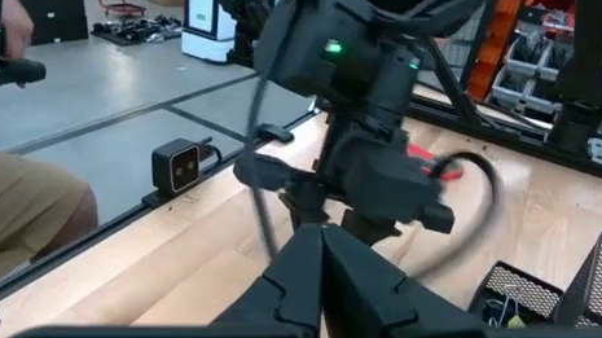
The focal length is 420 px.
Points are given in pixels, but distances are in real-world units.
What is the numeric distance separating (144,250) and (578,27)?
56.2 centimetres

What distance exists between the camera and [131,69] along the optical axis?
3.079 meters

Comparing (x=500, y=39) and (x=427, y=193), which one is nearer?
(x=427, y=193)

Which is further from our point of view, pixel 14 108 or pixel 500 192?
pixel 14 108

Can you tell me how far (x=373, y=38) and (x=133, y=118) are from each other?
2335 mm

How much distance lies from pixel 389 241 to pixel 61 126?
223.2 cm

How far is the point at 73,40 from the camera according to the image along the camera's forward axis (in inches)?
136.43

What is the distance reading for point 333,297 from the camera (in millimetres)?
85

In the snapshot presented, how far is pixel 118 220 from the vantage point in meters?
0.399

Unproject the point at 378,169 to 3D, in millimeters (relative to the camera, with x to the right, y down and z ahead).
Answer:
(51, 0, 284)

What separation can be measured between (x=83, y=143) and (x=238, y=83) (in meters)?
1.330

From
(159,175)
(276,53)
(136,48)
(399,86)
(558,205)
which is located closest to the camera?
(276,53)

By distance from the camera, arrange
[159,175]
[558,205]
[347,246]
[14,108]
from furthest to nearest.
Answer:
[14,108]
[558,205]
[159,175]
[347,246]

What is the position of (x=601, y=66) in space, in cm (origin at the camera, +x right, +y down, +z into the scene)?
(38.0, -13.0, 55.2)

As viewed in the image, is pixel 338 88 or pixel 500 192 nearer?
pixel 338 88

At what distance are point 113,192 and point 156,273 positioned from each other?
1551 mm

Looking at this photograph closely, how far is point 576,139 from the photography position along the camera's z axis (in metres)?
0.634

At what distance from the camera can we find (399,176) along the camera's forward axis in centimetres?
28.2

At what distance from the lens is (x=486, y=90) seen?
2.430 meters

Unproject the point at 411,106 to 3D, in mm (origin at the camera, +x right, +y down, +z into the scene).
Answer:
(187, -106, 732)

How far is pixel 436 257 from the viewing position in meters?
0.422

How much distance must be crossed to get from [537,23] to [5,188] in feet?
7.682

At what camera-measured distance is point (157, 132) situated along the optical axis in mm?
2267
